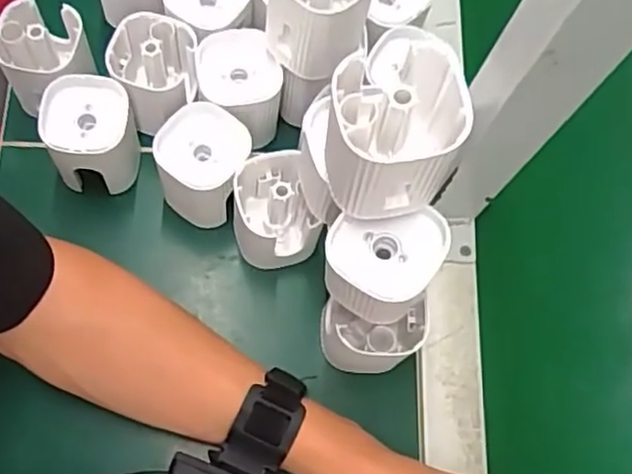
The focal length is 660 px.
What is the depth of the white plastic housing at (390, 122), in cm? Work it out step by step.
Opposite edges: (399, 27), (398, 215)
Physical size ≈ 8.6 cm
Size in the image = √((399 − 398)² + (215 − 27)²) = 188 px
Depth = focal length × physical size ÷ size in the image = 660 × 8.6 ÷ 188 = 30.2 cm
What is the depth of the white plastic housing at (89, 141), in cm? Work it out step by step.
Opposite edges: (79, 74), (79, 192)
Physical size ≈ 8.0 cm
Size in the image = 192 − 74 = 118 px
Depth = focal length × physical size ÷ size in the image = 660 × 8.0 ÷ 118 = 44.7 cm
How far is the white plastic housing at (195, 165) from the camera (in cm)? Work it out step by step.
Opposite edges: (202, 101), (202, 228)
Physical size ≈ 8.4 cm
Size in the image = 228 − 101 = 127 px
Depth = focal length × physical size ÷ size in the image = 660 × 8.4 ÷ 127 = 43.7 cm
